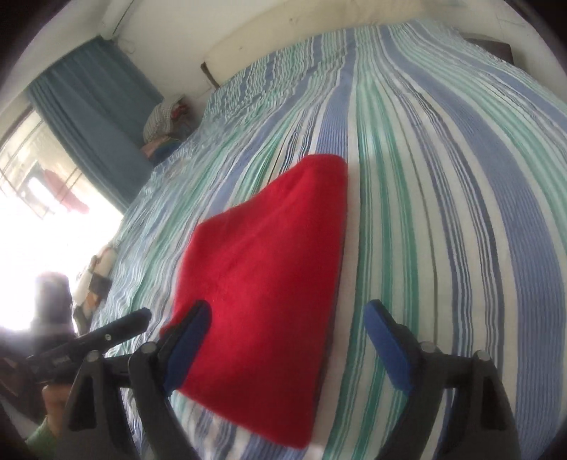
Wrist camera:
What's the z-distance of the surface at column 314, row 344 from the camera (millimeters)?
135 millimeters from the camera.

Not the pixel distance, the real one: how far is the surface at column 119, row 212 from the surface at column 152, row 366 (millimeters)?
That's roughly 2178 millimeters.

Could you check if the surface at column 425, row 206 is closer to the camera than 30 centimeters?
yes

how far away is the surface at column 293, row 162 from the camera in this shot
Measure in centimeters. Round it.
31 centimeters, roughly.

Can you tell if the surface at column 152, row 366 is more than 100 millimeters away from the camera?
no

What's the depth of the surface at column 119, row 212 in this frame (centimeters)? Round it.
I'd estimate 160 centimeters.

